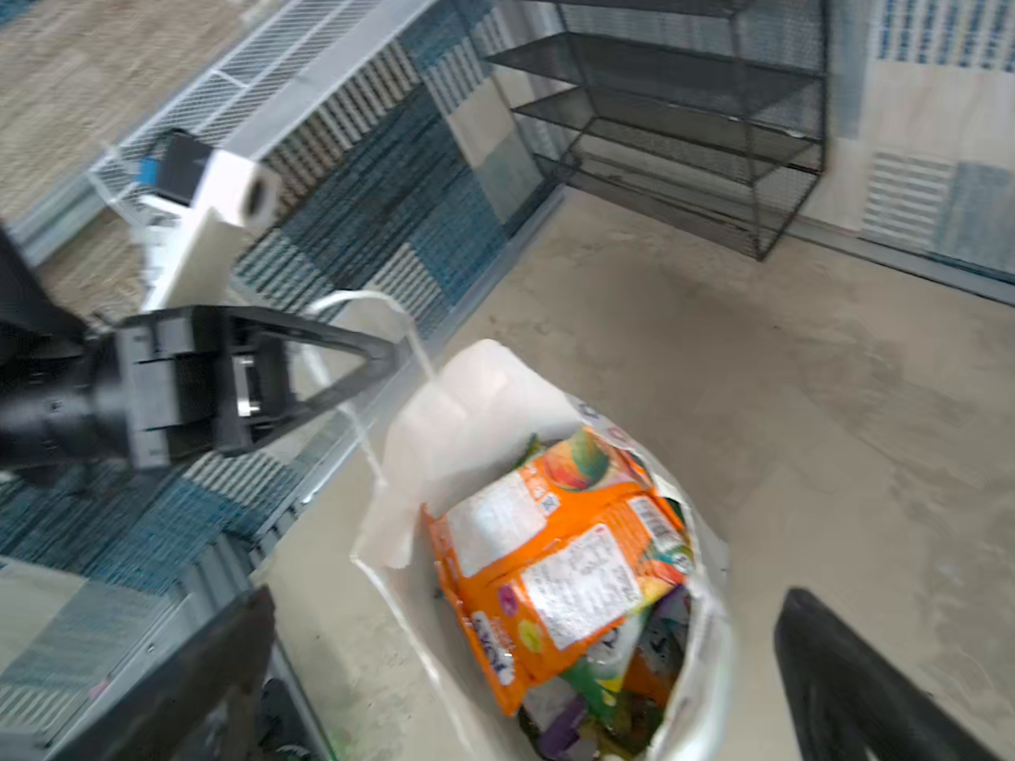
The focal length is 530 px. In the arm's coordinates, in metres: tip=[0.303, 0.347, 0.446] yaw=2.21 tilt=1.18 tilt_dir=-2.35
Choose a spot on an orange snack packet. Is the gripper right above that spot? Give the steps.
Orange snack packet: pixel (560, 549)
Spot straight below the gripper: (721, 750)
Offset right in the image: about -0.059 m
Offset up in the image: about 0.089 m
Image right, in the arm's axes = (cos(yaw), sin(yaw)) = (cos(2.21), sin(2.21)) = (-0.597, 0.803)
Image up, in the arm's axes = (-sin(yaw), cos(yaw)) = (-0.803, -0.597)
Move = offset right * image right + offset up * image up = -0.059 * (-0.597, 0.803) + 0.089 * (-0.803, -0.597) = (-0.036, -0.101) m
New position = tip + move = (0.303, 0.347) + (-0.036, -0.101) = (0.267, 0.246) m
Distance to move = sqrt((-0.036)^2 + (-0.101)^2) = 0.107 m
Lined up (within 0.02 m)? 0.107 >= 0.02, so no
